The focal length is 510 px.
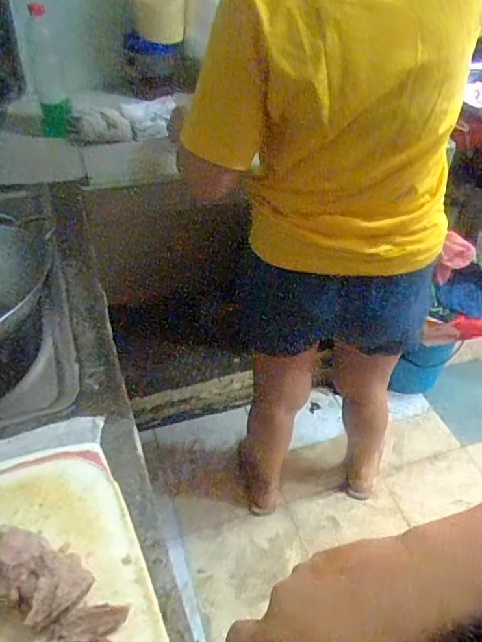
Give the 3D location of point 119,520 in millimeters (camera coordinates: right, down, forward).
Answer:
(-111, 181, 475)

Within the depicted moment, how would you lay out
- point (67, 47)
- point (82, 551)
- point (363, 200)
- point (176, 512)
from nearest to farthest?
1. point (82, 551)
2. point (363, 200)
3. point (67, 47)
4. point (176, 512)

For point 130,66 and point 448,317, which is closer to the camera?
point 130,66

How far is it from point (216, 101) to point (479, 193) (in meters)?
1.641

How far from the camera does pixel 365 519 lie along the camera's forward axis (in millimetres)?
1428

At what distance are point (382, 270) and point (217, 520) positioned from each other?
2.991 feet

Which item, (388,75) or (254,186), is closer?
(388,75)

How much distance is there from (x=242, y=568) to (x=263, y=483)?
0.734 feet

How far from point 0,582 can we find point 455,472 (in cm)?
144.1

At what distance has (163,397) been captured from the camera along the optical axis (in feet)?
5.226

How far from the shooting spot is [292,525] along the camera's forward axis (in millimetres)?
1451

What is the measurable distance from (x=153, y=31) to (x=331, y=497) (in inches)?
49.33

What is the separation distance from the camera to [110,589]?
429 mm

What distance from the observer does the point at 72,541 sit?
0.456 meters

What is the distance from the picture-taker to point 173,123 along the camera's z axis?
1.033 m

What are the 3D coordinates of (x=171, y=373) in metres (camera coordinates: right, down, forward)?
(-0.217, 0.163, 1.600)

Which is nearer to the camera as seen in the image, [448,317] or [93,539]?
[93,539]

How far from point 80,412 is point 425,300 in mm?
1147

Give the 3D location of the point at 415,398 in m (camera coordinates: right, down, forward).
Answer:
(0.580, 0.258, 1.704)

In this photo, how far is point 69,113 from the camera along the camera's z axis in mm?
997

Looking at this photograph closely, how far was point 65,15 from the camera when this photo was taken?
40.32 inches

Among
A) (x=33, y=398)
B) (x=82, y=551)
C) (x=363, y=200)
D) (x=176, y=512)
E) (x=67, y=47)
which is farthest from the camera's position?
(x=176, y=512)

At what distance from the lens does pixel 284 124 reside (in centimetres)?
68.2
